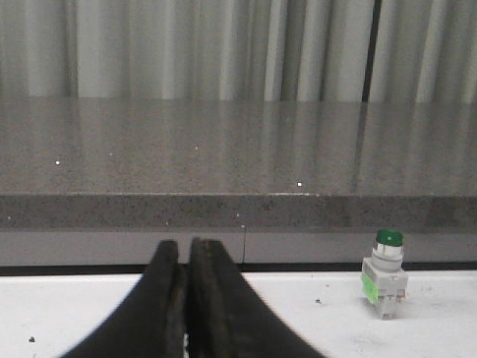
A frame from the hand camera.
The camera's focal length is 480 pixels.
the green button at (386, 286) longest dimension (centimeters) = 8.5
